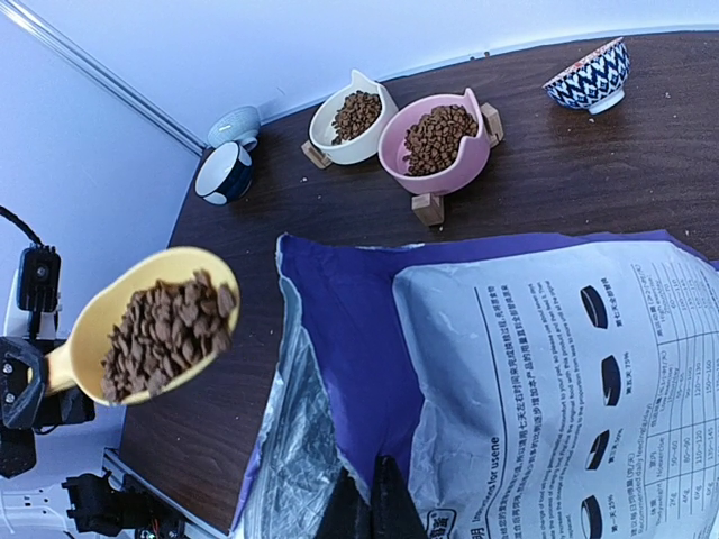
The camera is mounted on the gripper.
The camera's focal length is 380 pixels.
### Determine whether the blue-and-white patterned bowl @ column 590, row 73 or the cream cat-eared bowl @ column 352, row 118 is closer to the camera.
the blue-and-white patterned bowl

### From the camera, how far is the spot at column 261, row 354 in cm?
47.8 cm

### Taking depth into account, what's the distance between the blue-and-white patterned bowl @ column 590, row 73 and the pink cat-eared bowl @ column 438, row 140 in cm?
18.5 cm

